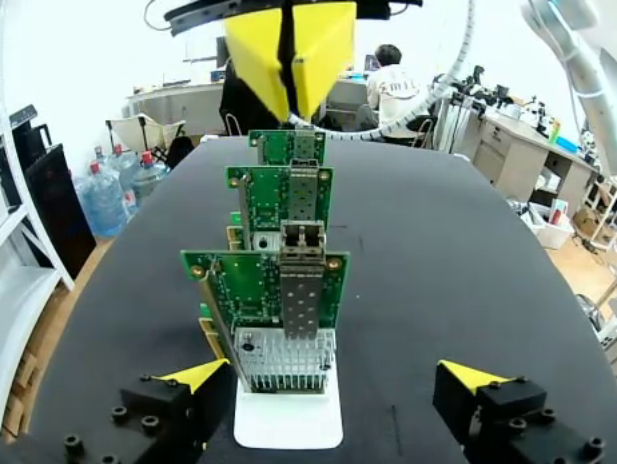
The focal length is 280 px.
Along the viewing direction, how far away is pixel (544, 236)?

about 1.546 metres

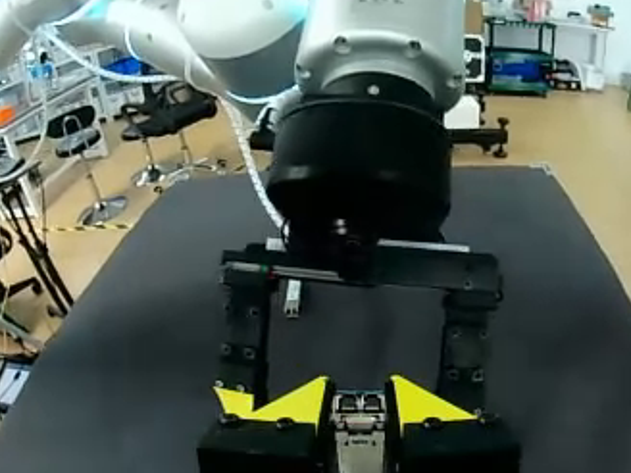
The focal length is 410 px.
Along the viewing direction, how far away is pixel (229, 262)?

about 0.201 metres

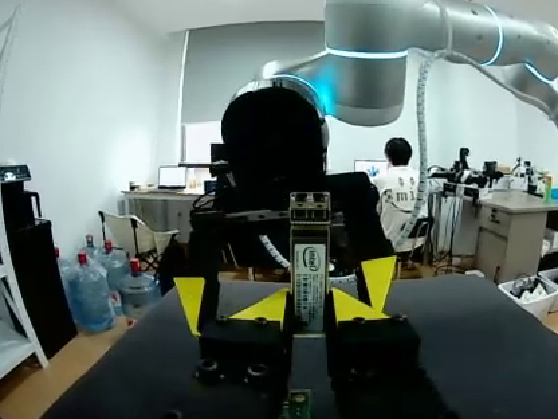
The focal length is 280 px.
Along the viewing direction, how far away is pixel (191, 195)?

about 2.360 metres

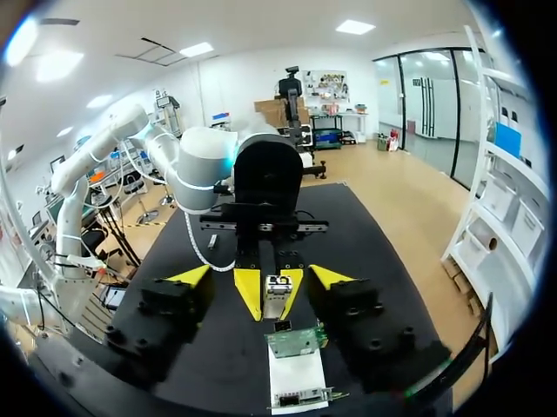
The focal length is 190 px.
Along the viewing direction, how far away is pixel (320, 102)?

about 3.491 metres

